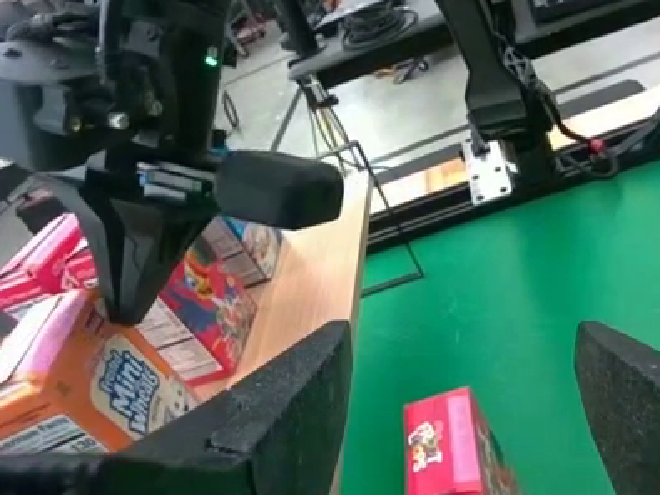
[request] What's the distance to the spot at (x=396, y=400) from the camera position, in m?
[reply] About 0.491 m
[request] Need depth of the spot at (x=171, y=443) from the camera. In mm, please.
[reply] About 64 mm
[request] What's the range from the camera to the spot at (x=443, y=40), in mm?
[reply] About 956 mm
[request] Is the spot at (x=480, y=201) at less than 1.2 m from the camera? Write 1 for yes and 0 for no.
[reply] 1
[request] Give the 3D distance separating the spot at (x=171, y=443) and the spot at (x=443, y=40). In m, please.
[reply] About 1.001 m
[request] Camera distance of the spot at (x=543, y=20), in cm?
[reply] About 89.2 cm
